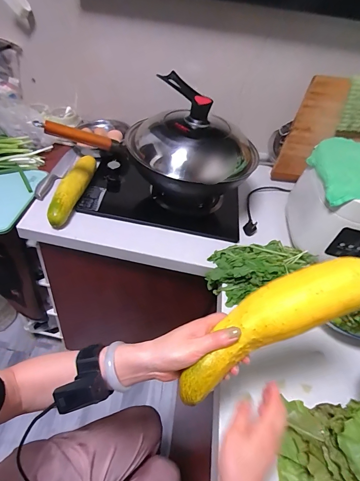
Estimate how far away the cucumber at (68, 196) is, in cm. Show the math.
Endpoints: (90, 155), (51, 226)
Physical size ≈ 21.5 cm
Size in pixels = sqrt((90 - 51)^2 + (226 - 155)^2) = 81 px
Focal length ≈ 290 px
Distance from the camera = focal length * physical size / size in pixels = 290 * 21.5 / 81 = 77.0 cm
